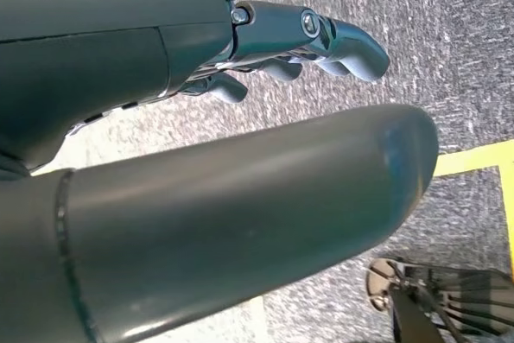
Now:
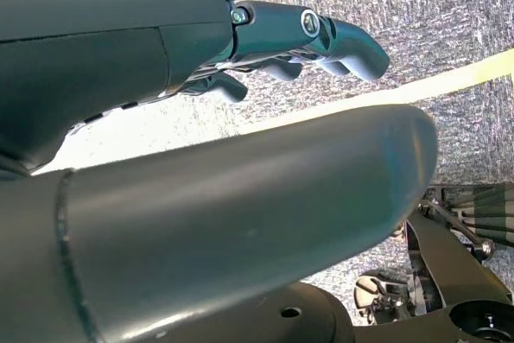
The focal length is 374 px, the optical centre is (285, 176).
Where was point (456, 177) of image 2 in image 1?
[444, 258]
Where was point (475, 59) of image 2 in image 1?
[466, 147]
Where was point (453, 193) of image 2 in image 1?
[441, 273]
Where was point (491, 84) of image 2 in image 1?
[480, 172]
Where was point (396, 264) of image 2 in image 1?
[381, 338]
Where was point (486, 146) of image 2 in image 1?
[474, 231]
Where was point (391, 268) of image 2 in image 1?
[376, 341]
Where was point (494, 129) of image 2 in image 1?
[482, 215]
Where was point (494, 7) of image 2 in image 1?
[485, 102]
